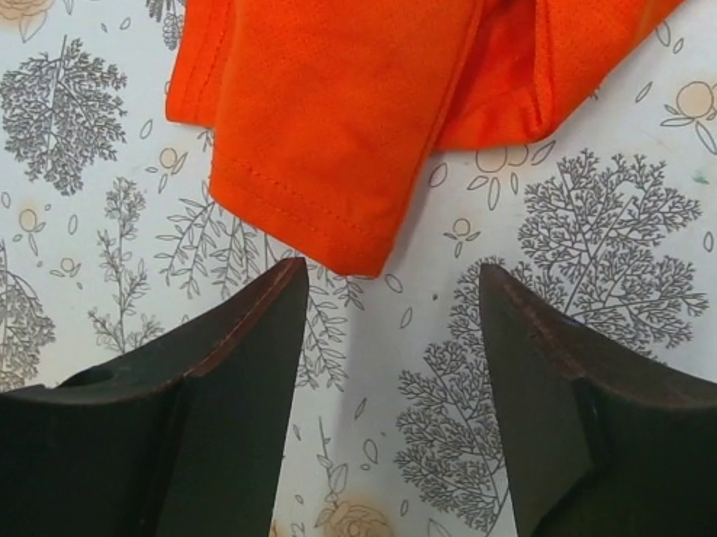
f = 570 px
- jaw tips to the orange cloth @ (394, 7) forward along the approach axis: 5.7 cm.
